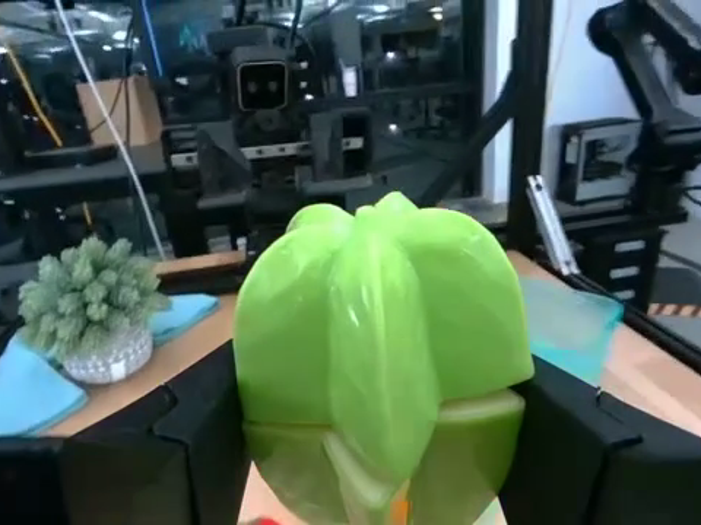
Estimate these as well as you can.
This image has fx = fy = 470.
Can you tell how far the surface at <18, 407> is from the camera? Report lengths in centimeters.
44.3 centimeters
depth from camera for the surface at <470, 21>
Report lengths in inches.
128.1 inches
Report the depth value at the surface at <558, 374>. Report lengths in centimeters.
8.3 centimeters
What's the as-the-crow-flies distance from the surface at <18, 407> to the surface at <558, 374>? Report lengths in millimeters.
527 millimeters
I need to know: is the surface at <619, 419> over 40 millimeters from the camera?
Yes
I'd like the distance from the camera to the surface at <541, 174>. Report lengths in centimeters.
69.8 centimeters
